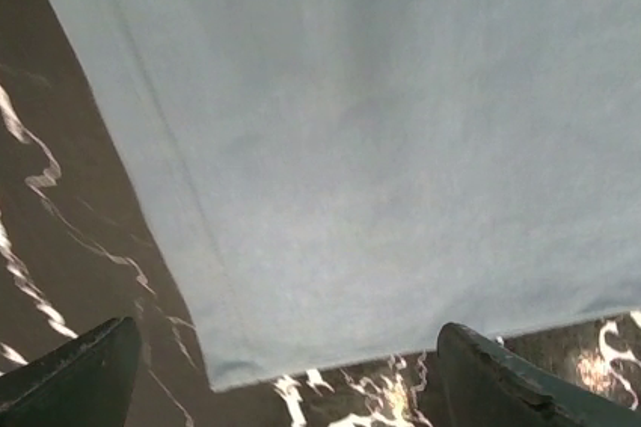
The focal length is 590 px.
how far is the cloth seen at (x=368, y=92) off the gripper centerline, left or right, in centimetres? Leave out the unit. Use signs: + is right. +2.8
What forward distance along the approach axis separates the fingertips from the cloth, in centimetres? Leave out the unit. 9.9
